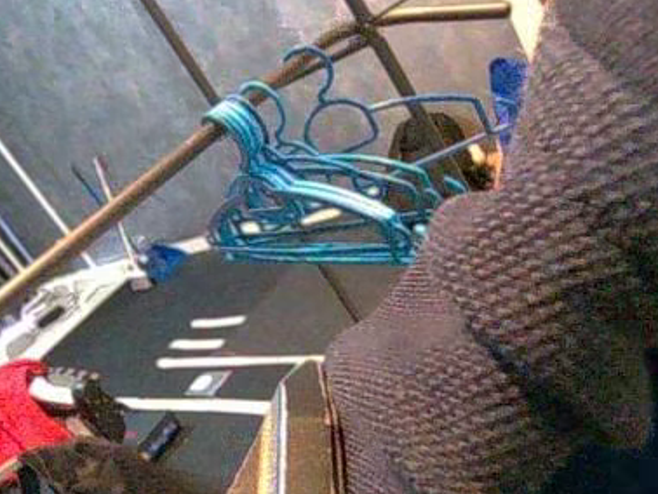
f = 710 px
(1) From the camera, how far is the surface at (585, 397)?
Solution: 6.4 centimeters
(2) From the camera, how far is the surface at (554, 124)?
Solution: 6.6 centimeters
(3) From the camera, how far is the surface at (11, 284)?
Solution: 51.6 centimeters
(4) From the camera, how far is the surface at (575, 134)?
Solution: 6.5 centimeters
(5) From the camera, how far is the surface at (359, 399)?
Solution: 7.1 centimeters
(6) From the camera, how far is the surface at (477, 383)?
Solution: 6.4 centimeters
